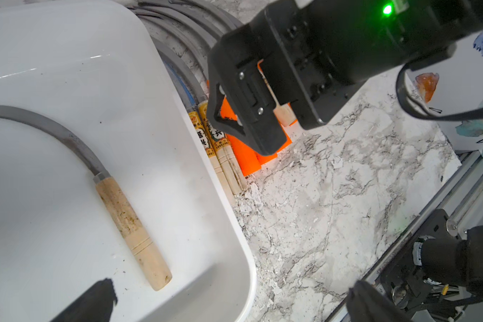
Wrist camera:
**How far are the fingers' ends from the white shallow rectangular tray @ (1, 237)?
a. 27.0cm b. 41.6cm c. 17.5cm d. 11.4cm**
a.

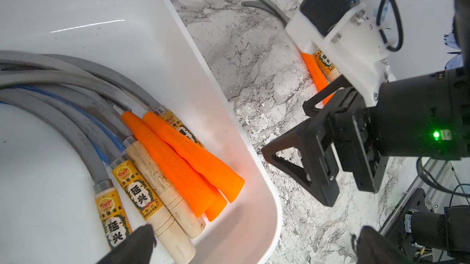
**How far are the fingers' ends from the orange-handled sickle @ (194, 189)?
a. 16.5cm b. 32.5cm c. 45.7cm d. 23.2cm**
a.

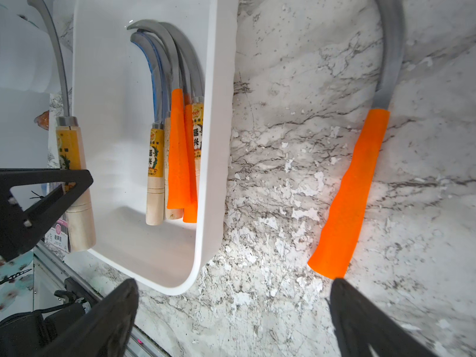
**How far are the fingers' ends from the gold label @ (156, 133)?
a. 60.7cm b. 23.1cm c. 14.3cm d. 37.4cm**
b.

